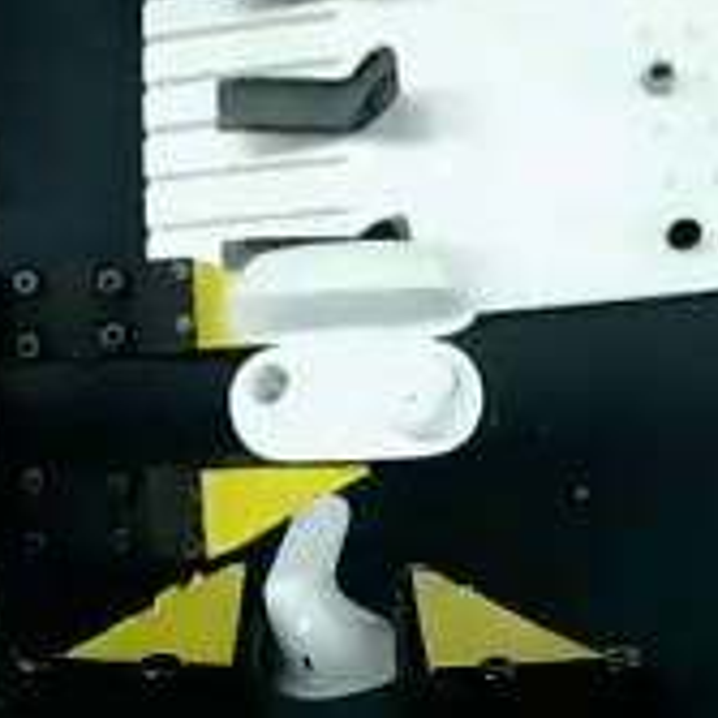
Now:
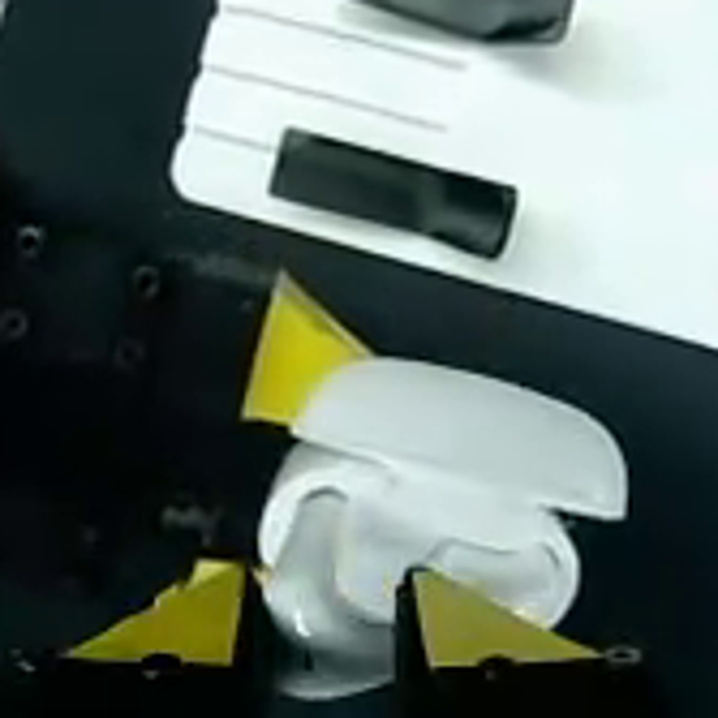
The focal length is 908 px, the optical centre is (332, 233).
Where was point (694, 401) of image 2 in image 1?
[630, 349]
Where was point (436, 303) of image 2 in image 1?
hidden
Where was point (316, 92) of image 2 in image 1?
[240, 218]
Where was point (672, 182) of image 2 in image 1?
[539, 180]
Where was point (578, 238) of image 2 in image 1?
[478, 253]
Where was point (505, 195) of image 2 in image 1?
[395, 225]
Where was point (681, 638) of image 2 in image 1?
out of view
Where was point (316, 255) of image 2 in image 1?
hidden
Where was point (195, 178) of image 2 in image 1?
hidden
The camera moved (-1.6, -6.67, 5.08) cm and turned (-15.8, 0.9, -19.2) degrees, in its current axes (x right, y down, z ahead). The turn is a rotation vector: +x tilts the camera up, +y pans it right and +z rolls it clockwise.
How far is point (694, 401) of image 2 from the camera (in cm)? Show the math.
Same point in image 1: (630, 349)
Lens distortion: too large to triangulate
Depth by eye ≈ 27.8 cm
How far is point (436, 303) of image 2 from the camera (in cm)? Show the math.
Same point in image 1: hidden, so can't triangulate
Depth by eye ≈ 28.6 cm
